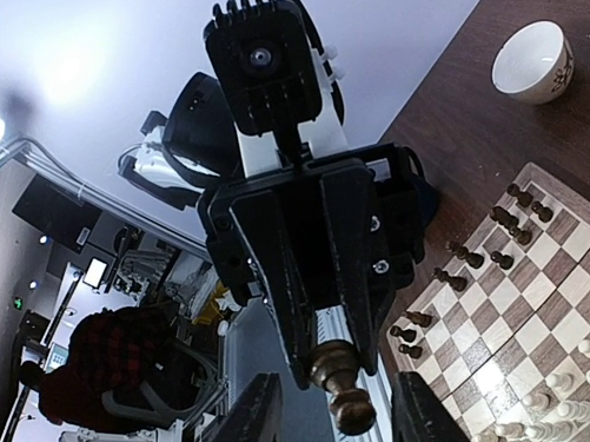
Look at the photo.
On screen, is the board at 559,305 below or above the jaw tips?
The board at 559,305 appears above the jaw tips in the image.
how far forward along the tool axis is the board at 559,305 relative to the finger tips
Approx. 17.6 cm.
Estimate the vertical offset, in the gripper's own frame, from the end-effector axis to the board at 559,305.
Move 14.4 cm down.
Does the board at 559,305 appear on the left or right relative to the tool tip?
Right, no doubt.
